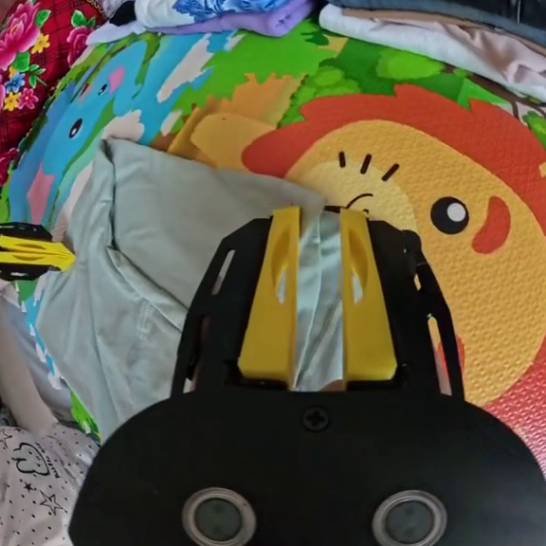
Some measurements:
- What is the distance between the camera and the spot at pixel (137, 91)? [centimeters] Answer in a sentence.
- From the viewpoint of this photo, the spot at pixel (137, 91) is 38.8 cm away.
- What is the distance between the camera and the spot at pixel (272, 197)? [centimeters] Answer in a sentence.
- From the viewpoint of this photo, the spot at pixel (272, 197) is 24.0 cm away.
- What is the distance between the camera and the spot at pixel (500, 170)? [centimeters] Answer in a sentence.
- From the viewpoint of this photo, the spot at pixel (500, 170) is 16.7 cm away.
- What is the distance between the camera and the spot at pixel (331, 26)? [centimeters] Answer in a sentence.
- From the viewpoint of this photo, the spot at pixel (331, 26) is 23.8 cm away.
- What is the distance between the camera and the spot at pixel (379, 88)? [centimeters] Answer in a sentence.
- From the viewpoint of this photo, the spot at pixel (379, 88) is 22.1 cm away.
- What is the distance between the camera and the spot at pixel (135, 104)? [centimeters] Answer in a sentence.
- From the viewpoint of this photo, the spot at pixel (135, 104) is 38.1 cm away.
